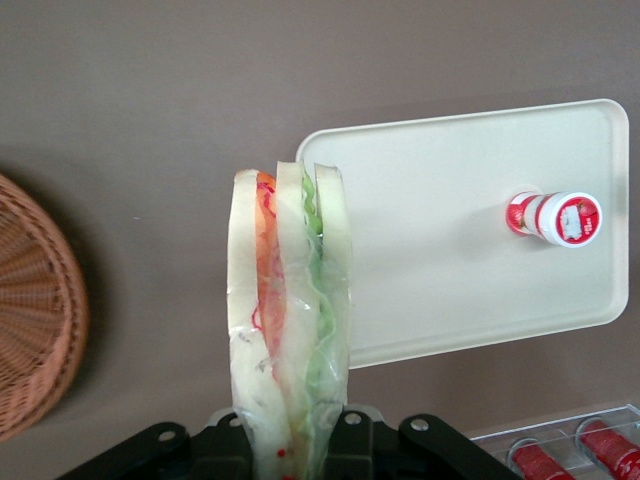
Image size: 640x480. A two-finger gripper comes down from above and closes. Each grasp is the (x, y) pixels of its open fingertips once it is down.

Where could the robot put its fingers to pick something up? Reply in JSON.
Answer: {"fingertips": [[549, 253], [562, 182]]}

